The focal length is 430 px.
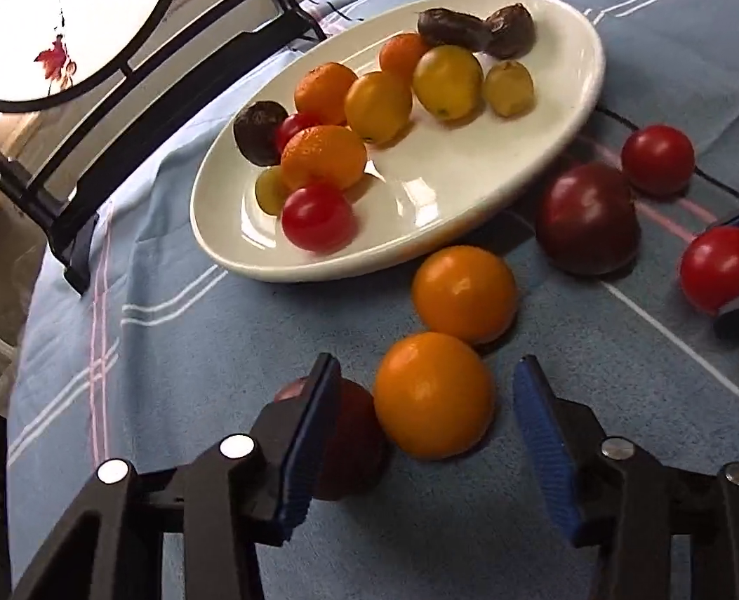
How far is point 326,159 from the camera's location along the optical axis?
0.195 meters

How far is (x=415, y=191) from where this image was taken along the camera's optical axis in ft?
0.653

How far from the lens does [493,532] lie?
11.4 centimetres

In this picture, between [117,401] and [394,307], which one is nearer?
[394,307]

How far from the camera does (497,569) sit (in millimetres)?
107

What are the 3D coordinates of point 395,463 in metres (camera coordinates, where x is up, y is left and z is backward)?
(-0.056, -0.008, -0.141)

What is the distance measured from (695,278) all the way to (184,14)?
113.6 centimetres

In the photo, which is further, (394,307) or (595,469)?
(394,307)

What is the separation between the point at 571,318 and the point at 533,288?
20 millimetres

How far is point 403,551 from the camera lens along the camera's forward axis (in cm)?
12.3

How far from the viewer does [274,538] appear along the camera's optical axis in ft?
0.225

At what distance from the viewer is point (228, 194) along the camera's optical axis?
0.842ft

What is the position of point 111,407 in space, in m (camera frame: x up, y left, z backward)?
(-0.070, 0.164, -0.233)

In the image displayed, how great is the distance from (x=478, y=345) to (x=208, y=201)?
0.605ft

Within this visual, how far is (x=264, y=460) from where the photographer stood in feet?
0.264

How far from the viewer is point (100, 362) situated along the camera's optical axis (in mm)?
265

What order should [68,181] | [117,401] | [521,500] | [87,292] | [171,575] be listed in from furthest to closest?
1. [68,181]
2. [87,292]
3. [117,401]
4. [171,575]
5. [521,500]

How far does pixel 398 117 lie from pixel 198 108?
272mm

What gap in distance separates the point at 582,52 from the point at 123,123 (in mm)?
1116

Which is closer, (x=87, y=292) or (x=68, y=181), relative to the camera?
(x=87, y=292)

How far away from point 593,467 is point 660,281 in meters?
0.094

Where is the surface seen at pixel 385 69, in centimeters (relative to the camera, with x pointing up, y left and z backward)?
(13.8, -0.7, -23.3)

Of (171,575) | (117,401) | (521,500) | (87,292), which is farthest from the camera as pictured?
(87,292)
